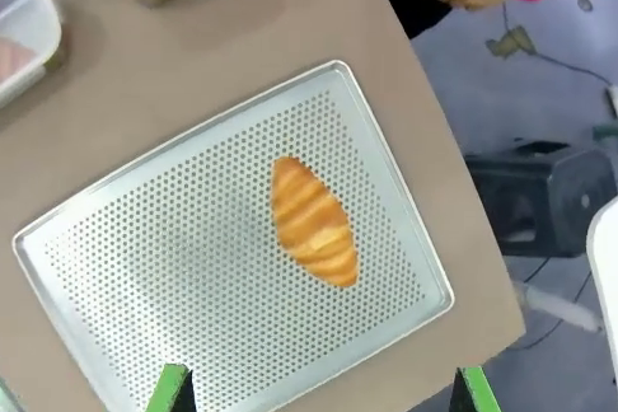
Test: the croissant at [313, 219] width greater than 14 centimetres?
No
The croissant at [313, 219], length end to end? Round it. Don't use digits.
Thirteen centimetres
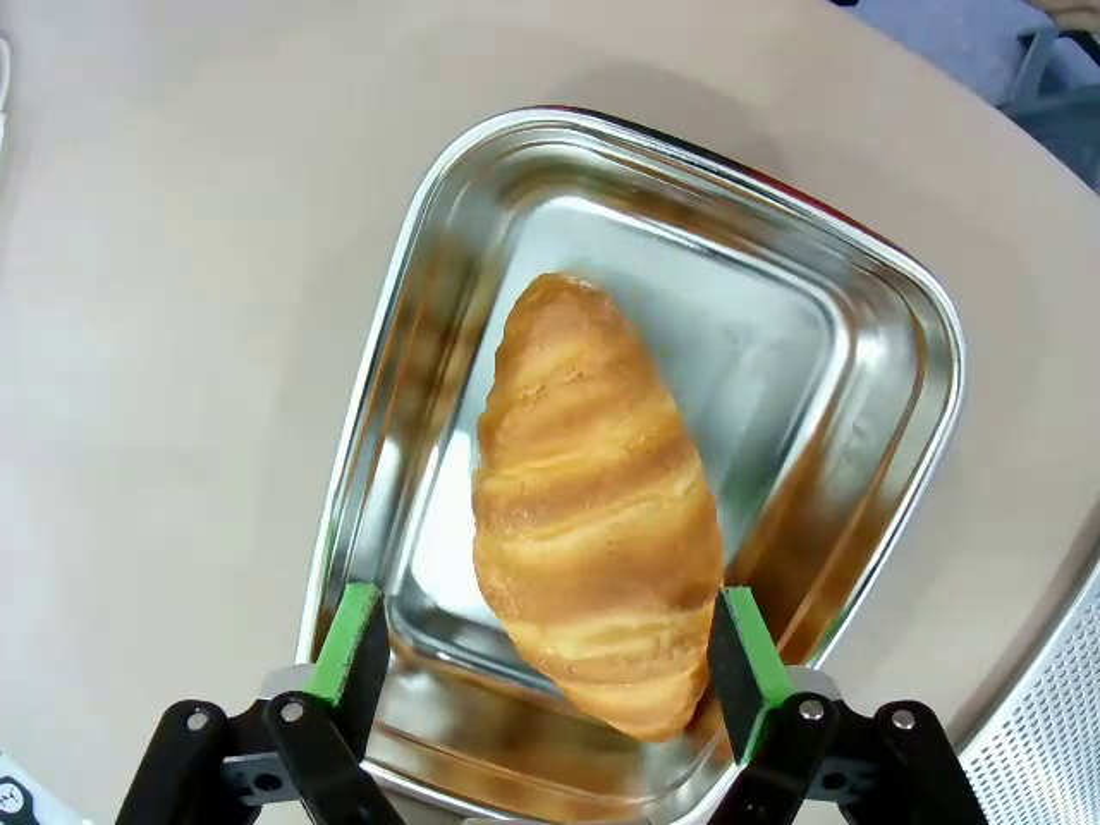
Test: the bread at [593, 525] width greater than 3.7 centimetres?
Yes
